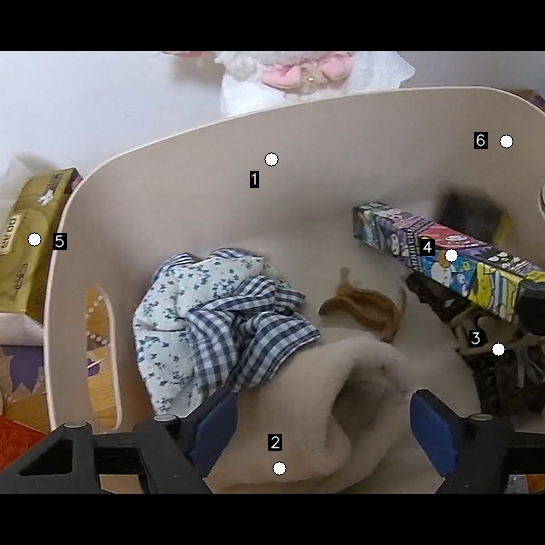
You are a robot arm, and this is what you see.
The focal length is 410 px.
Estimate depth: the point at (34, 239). 27.9 cm, roughly.
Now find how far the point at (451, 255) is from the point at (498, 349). The distance is about 6.2 cm.
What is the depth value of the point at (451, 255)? It's about 20.9 cm away.
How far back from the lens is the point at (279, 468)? I'd say 16.7 cm.
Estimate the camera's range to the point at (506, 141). Roughly 23.8 cm.
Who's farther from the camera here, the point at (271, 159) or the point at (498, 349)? The point at (271, 159) sits farther back.
